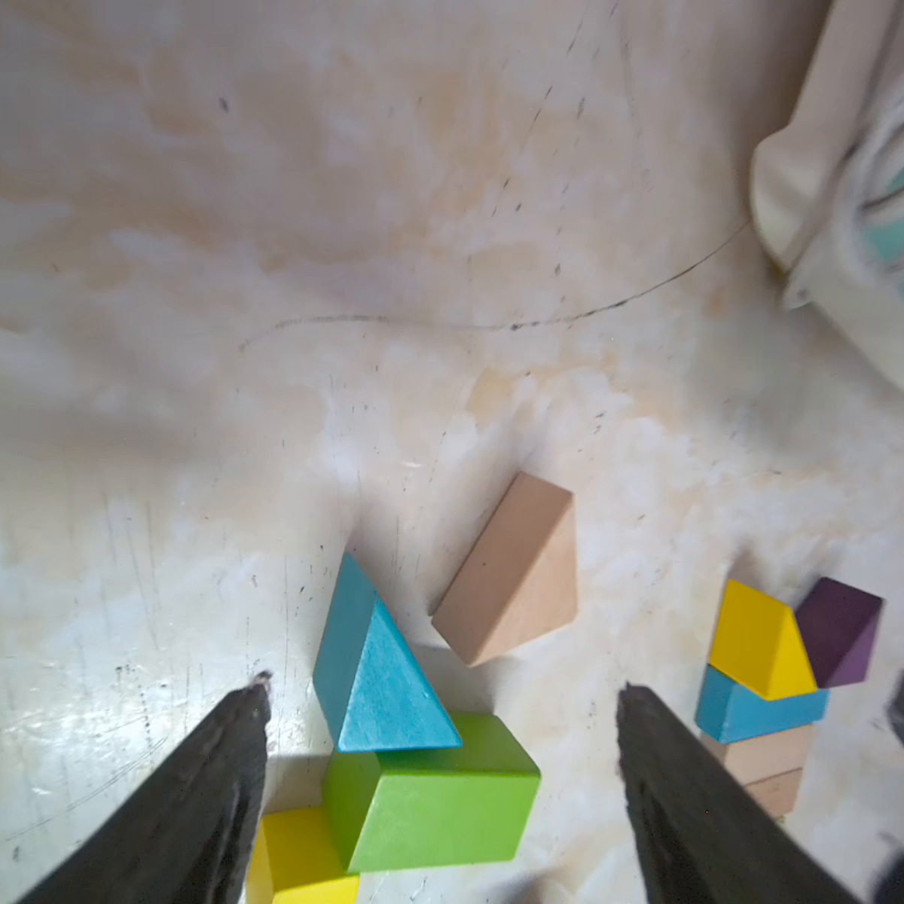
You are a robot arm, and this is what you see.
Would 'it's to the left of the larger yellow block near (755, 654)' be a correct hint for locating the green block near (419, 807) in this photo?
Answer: Yes.
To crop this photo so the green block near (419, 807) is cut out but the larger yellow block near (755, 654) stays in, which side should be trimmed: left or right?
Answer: Left.
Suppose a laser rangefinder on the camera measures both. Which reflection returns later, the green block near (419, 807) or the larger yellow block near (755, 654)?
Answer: The larger yellow block.
